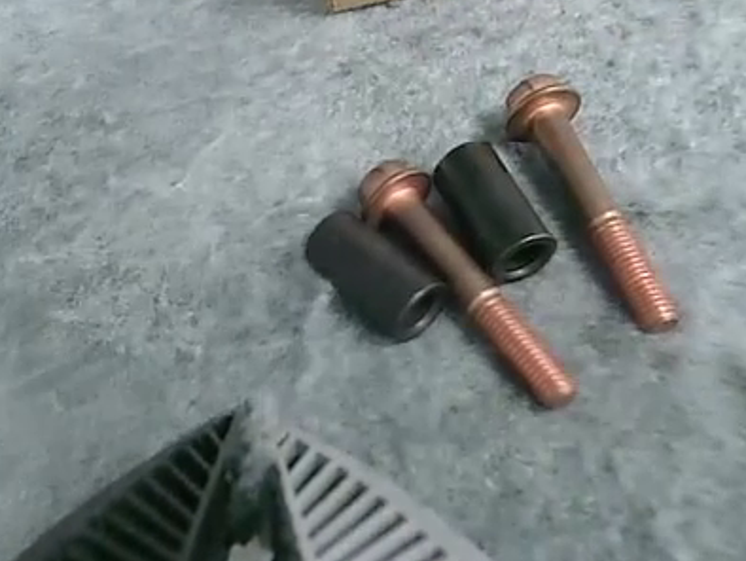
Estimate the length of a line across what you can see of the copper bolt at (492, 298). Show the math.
Actual size ≈ 7.4 cm
Opposite edges: (371, 170), (577, 387)
Apparent size = √((577 − 371)² + (387 − 170)²) = 299 px
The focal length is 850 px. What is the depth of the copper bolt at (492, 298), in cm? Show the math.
Distance from the camera = focal length × actual size ÷ apparent size = 850 × 7.4 ÷ 299 = 21.0 cm
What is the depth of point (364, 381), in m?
0.206
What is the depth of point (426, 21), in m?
0.267
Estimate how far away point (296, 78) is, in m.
0.266
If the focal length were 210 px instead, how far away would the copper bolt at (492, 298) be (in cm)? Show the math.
Distance from the camera = focal length × actual size ÷ apparent size = 210 × 7.4 ÷ 299 = 5.2 cm
